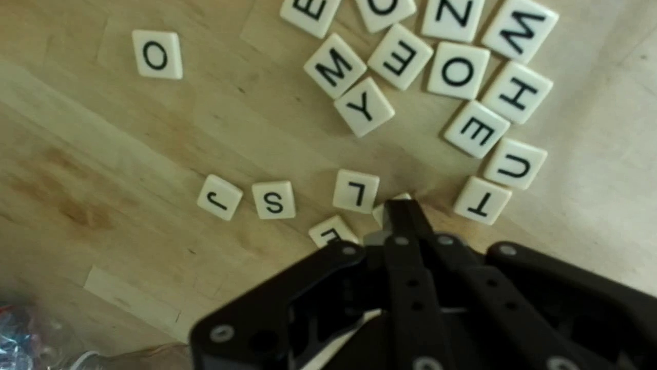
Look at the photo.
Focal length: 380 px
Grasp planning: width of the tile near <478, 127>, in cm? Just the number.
1.9
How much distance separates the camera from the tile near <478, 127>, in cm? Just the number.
15.0
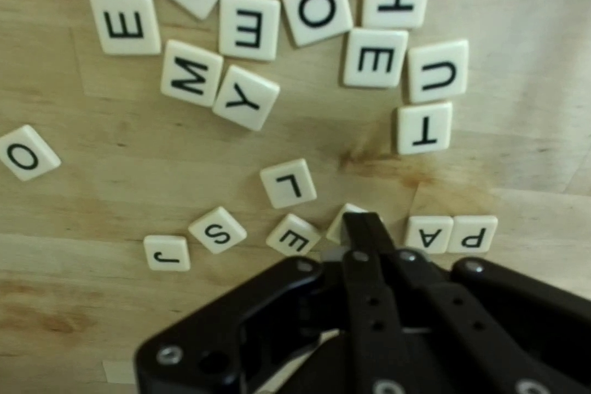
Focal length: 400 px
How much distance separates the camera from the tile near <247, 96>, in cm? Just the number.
14.0
